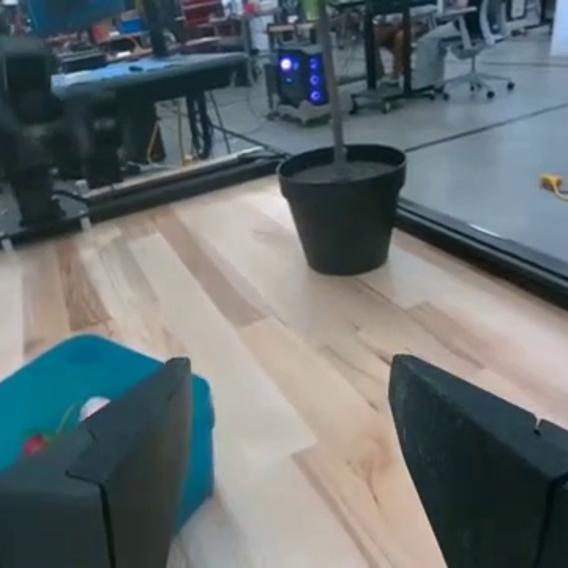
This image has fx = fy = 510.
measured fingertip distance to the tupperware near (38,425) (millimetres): 260
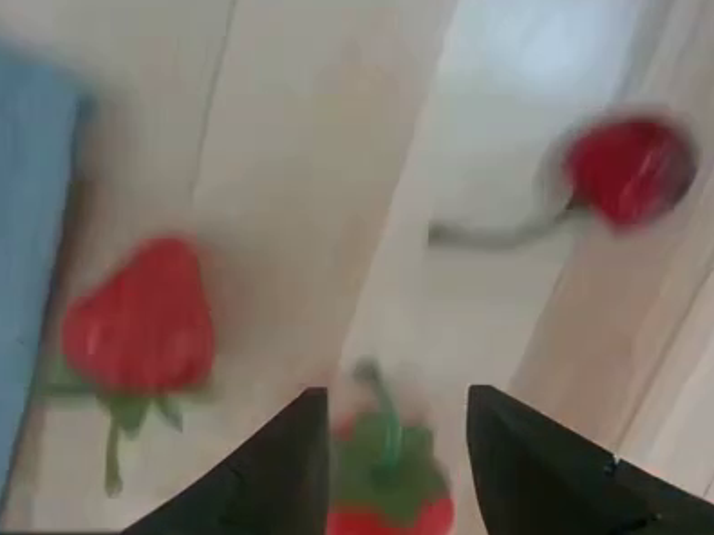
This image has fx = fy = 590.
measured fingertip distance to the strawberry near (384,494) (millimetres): 36
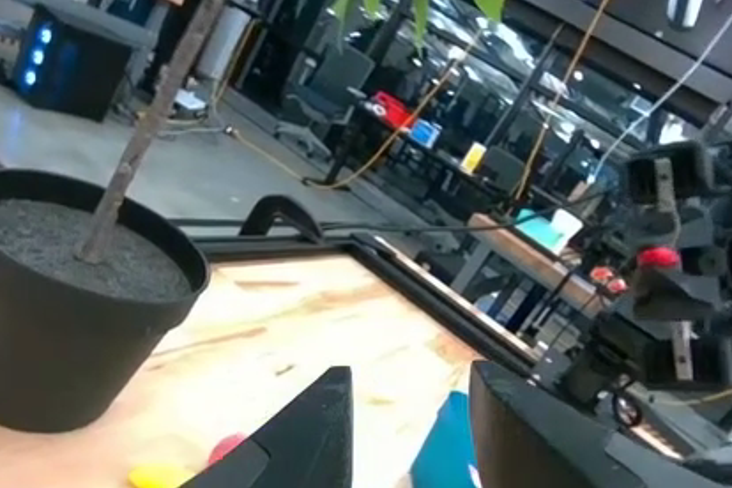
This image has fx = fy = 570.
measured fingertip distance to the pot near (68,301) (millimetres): 183
